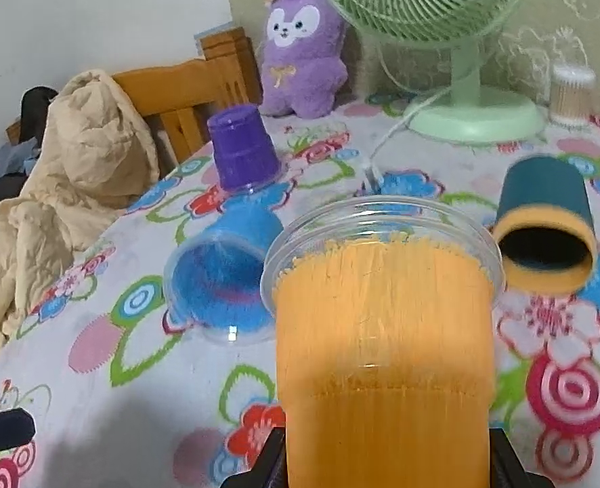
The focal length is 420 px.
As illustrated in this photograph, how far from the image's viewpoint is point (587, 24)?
396mm

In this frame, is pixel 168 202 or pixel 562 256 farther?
pixel 168 202

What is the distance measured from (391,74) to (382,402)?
0.60m

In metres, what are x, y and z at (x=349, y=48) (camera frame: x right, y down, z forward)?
(0.061, -0.303, 0.591)

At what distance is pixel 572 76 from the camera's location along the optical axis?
39.0 cm

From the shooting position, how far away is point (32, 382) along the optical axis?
0.29 meters

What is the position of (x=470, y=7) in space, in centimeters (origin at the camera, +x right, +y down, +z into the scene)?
(13.7, -22.4, 31.4)

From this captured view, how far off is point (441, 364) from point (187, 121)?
0.79 m

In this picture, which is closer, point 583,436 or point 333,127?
point 583,436

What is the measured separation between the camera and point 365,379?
8.6cm

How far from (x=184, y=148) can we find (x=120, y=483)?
2.371 feet

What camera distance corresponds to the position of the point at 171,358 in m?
0.27

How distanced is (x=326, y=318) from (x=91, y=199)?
2.601 feet

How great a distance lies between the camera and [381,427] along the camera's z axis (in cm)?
8.0

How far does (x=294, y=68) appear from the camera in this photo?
1.776ft

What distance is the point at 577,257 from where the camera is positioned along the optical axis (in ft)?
0.73

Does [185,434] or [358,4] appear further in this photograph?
[358,4]

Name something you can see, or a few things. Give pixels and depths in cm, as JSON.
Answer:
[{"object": "orange cup", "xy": [384, 371], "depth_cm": 8.5}]
